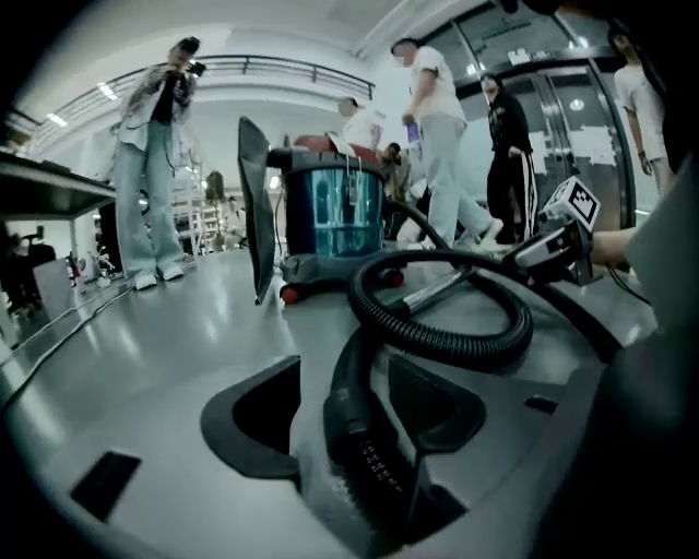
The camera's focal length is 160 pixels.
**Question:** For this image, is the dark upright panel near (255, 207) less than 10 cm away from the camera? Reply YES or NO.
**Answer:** NO.

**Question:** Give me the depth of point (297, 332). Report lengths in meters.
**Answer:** 0.263 m.

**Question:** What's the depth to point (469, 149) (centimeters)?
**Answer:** 183.0 cm.

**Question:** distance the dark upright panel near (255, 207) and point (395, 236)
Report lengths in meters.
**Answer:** 2.306 m.

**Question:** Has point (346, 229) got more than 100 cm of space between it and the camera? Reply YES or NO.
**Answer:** NO.

